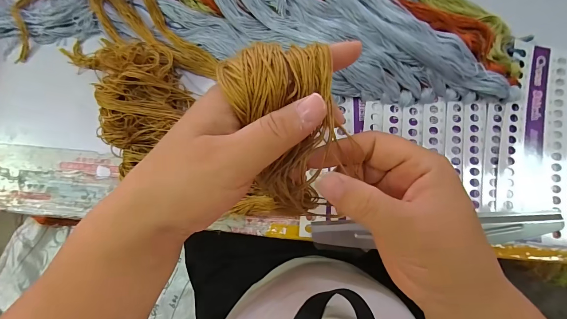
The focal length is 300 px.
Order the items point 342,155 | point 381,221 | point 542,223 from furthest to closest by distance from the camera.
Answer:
point 542,223
point 342,155
point 381,221

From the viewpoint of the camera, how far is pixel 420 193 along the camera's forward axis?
16.6 centimetres

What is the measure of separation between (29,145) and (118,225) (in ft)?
1.026

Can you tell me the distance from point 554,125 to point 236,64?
0.418m

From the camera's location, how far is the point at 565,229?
351 millimetres

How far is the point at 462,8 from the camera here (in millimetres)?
384

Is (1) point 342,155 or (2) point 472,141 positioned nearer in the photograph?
(1) point 342,155

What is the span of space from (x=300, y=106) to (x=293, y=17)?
0.260 m

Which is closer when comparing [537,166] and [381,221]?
[381,221]

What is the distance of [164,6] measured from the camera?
1.248ft

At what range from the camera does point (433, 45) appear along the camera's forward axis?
1.132ft

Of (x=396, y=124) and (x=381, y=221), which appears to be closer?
(x=381, y=221)

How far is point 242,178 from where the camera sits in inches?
5.68

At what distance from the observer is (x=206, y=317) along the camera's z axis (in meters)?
0.484

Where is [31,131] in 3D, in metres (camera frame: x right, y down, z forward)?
(-0.318, -0.036, 0.371)

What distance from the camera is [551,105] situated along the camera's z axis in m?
0.370

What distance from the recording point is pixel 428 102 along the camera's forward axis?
1.215 feet

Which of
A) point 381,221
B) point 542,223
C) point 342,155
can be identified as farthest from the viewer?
point 542,223

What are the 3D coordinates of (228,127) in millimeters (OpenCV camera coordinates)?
(-29, -16, 154)

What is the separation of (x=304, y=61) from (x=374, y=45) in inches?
8.67

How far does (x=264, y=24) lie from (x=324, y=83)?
0.791ft

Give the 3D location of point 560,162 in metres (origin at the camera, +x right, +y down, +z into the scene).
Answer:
(0.336, 0.004, 0.360)

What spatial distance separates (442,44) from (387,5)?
0.256 feet
